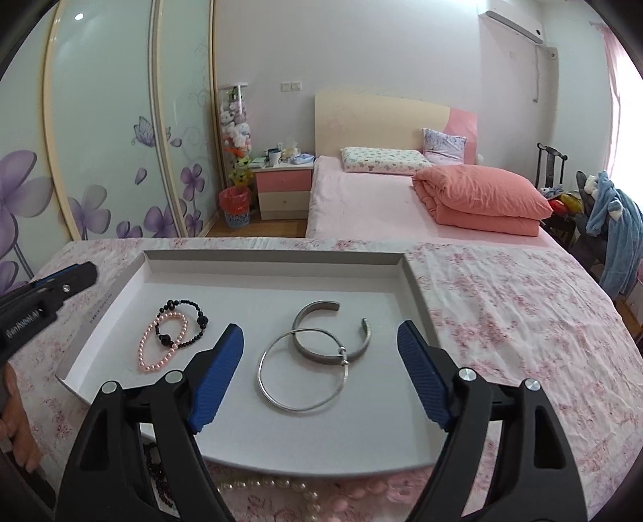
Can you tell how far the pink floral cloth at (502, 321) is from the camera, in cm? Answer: About 20.8 cm.
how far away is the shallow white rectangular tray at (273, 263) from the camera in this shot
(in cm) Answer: About 26.6 cm.
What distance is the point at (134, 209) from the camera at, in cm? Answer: About 102.6 cm.
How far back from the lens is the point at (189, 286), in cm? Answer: About 25.9 cm.
